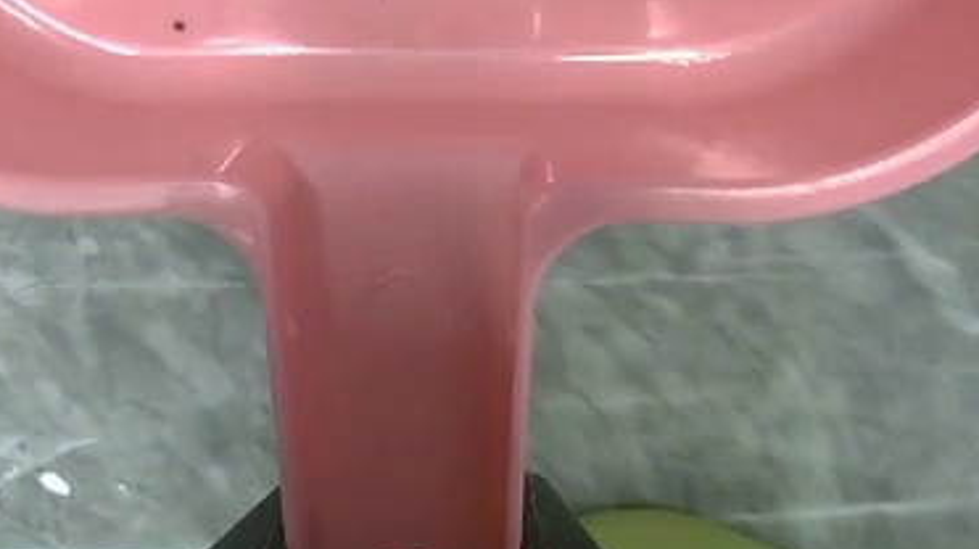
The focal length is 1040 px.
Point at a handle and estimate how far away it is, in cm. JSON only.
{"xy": [397, 267], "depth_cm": 10.5}
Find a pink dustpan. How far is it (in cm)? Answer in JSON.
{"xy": [410, 14], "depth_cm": 11.9}
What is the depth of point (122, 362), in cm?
23.2
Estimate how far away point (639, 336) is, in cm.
24.6
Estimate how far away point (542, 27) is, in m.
0.12
